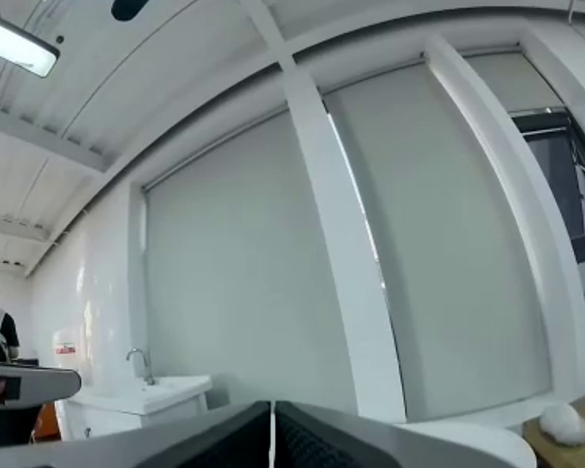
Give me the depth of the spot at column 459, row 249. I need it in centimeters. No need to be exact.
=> About 107 centimeters.
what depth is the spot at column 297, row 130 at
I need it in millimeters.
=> Maybe 1476 millimeters.
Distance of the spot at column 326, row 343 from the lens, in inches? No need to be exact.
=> Close to 45 inches.
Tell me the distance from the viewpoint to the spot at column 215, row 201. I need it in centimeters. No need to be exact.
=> 171 centimeters from the camera.
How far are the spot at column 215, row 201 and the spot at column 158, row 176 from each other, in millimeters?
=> Close to 837 millimeters.
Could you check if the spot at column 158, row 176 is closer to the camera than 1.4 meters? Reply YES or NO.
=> NO.
